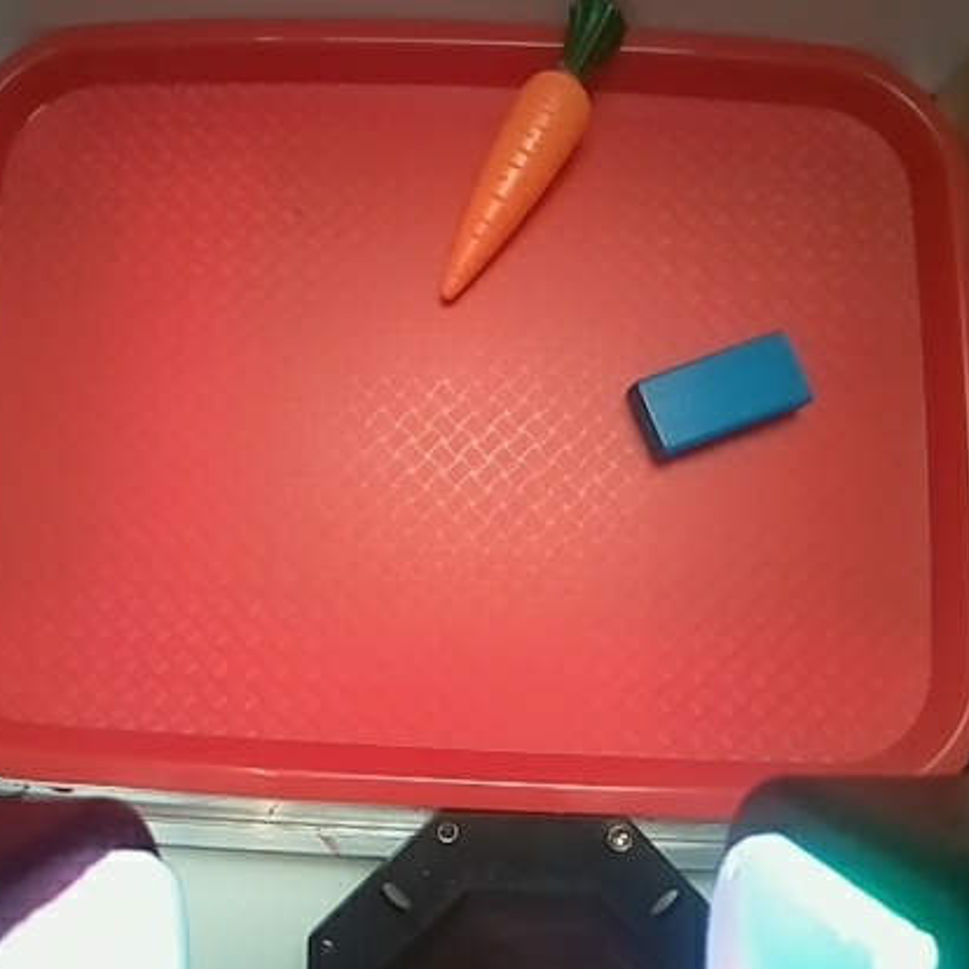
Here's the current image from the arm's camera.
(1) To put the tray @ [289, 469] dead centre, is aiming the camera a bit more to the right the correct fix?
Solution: No.
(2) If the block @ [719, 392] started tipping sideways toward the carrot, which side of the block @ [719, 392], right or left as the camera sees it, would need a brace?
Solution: Left.
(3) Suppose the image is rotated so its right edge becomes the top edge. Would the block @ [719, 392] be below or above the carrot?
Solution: Above.
